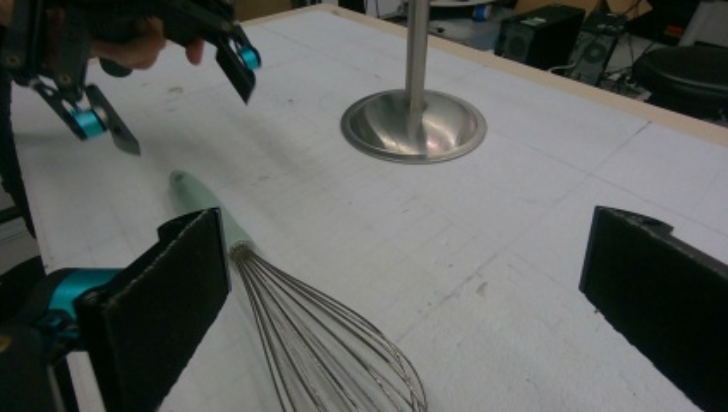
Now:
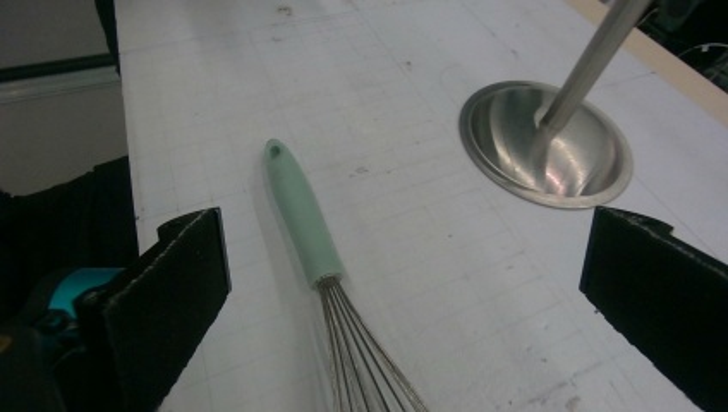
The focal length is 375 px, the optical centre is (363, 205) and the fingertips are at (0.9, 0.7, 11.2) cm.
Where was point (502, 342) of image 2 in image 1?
[412, 263]
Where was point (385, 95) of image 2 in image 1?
[274, 125]
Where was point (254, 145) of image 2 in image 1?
[160, 185]
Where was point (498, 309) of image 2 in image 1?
[403, 241]
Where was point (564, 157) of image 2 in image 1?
[435, 129]
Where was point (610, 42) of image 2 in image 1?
[418, 42]
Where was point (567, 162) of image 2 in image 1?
[439, 131]
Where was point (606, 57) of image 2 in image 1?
[422, 53]
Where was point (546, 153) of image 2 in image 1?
[422, 130]
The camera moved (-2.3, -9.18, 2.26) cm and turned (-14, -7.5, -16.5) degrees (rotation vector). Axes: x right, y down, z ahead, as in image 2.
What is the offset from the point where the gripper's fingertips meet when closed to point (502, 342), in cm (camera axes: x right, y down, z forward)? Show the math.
In image 1: (412, 263)
Lens distortion: small
Without the rotation = (412, 263) rotated by (14, 7.5, 16.5) degrees = (456, 191)
Shift in y = 191 - 342 = -151 px
Pixels from centre = 191 - 205 = -14 px
Depth = (focal length * move down - pixels from centre * move ahead) / shift = (375 * (-9.18) - (-14) * 2.26) / (-151) = (-3442.5 - (-31.64)) / (-151) = -3410.86 / (-151) = 22.6 cm
Right of the camera = (x - centre x) * depth / focal length = (502 - 363) * 22.6 / 375 = 8.4 cm
Down from the camera = (y - centre y) * depth / focal length = (342 - 205) * 22.6 / 375 = 8.3 cm
Offset = (right, down, depth) - fingertips = (8.4, 8.3, 22.6) - (0.9, 0.7, 11.2) = (7.5, 7.6, 11.4) cm
Would the fingertips close on that exact spot? no
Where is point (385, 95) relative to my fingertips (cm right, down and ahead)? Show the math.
In image 1: (274, 125)
Lens distortion: small
Without the rotation = (274, 125) rotated by (14, 7.5, 16.5) degrees = (360, 8)
Shift in y = 8 - 95 = -87 px
Pixels from centre = 8 - 205 = -197 px
Depth = (focal length * move down - pixels from centre * move ahead) / shift = (375 * (-9.18) - (-197) * 2.26) / (-87) = (-3442.5 - (-445.22)) / (-87) = -2997.28 / (-87) = 34.5 cm
Right of the camera = (x - centre x) * depth / focal length = (385 - 363) * 34.5 / 375 = 2.0 cm
Down from the camera = (y - centre y) * depth / focal length = (95 - 205) * 34.5 / 375 = -10.1 cm
Offset = (right, down, depth) - fingertips = (2.0, -10.1, 34.5) - (0.9, 0.7, 11.2) = (1.1, -10.8, 23.3) cm
Would the fingertips close on that exact spot? no
